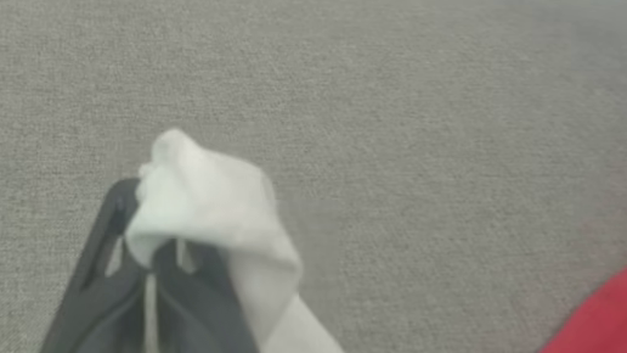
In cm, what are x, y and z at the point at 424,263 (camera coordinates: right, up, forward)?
(4.0, -3.3, 24.1)

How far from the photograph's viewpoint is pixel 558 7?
48.3cm

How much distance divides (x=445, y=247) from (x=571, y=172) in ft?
0.32

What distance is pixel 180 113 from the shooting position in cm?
26.1

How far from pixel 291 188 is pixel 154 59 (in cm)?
10.2

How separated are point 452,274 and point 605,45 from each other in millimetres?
276

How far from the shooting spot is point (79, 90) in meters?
0.26

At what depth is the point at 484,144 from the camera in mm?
309

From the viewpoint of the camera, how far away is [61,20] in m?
0.29

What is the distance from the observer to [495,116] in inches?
13.04

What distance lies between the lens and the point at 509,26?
430 mm

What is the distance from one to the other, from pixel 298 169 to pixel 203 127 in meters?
0.04

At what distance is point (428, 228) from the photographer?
25.5 centimetres

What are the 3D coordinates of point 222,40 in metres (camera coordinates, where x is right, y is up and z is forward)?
(-0.049, 0.073, 0.317)

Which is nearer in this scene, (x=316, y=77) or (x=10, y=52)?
(x=10, y=52)

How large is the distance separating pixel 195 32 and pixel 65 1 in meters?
0.08

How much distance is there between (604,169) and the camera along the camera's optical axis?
321 millimetres

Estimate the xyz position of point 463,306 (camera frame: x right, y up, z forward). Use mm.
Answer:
(52, -46, 232)

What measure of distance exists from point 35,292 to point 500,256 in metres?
0.18

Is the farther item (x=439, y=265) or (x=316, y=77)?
(x=316, y=77)
